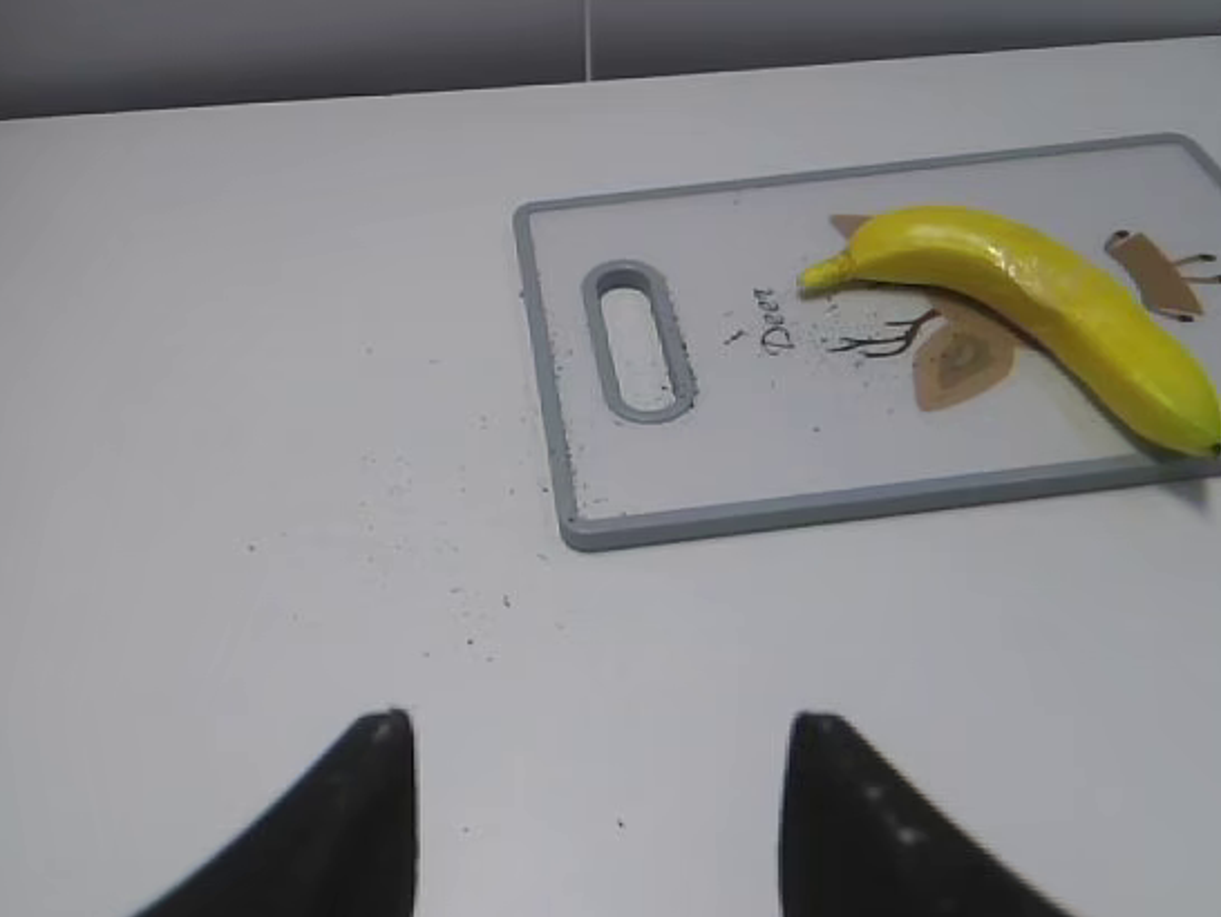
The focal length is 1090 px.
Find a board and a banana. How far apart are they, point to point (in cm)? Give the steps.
Board: at (551, 383), depth ≈ 48.7 cm
Banana: at (1056, 314), depth ≈ 46.6 cm
Difference in the image plane ≈ 21.5 cm
Depth difference = 48.7 - 46.6 = 2.1 cm
Distance = √(difference in the image plane² + depth difference²) = √(21.5² + 2.1²) = 21.6 cm
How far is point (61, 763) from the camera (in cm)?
37.9
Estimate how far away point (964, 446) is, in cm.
45.4
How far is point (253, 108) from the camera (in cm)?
65.1
